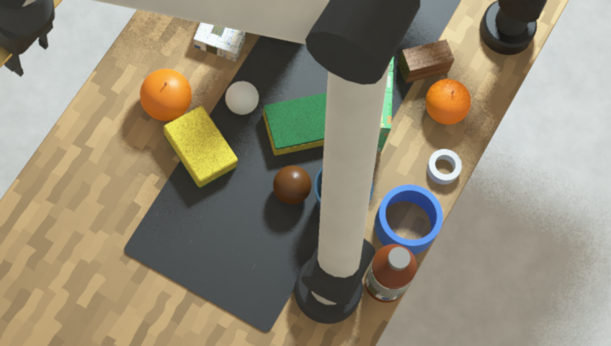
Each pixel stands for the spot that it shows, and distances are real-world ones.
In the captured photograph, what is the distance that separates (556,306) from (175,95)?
1.31 meters

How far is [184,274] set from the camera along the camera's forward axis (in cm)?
179.7

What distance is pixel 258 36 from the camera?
6.380 feet

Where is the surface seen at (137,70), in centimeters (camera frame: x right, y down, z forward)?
(-25.5, -15.6, 190.5)

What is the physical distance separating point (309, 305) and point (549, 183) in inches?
51.01

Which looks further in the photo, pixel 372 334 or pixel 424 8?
pixel 424 8

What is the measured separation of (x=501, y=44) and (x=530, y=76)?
109.4cm

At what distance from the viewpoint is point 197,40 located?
6.244ft

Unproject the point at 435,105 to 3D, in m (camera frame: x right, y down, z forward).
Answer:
(0.195, -0.101, 1.875)

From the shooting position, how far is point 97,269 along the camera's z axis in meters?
1.79

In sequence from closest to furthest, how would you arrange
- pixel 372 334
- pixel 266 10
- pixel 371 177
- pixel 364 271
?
pixel 266 10
pixel 371 177
pixel 364 271
pixel 372 334

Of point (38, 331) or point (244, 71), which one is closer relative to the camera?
point (38, 331)

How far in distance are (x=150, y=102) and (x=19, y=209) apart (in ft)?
0.80

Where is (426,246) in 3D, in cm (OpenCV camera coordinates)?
(17.8, 10.8, 183.4)

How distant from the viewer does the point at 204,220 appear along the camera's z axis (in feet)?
6.00

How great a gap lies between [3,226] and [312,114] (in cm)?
48.0

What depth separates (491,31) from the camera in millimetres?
1947

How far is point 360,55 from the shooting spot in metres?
1.05

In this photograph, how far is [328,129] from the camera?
1256 millimetres

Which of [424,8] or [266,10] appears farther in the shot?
[424,8]

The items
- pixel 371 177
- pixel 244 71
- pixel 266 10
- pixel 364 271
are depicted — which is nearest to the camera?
pixel 266 10

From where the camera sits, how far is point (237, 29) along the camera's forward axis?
3.717 ft

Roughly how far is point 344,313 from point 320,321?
39 millimetres
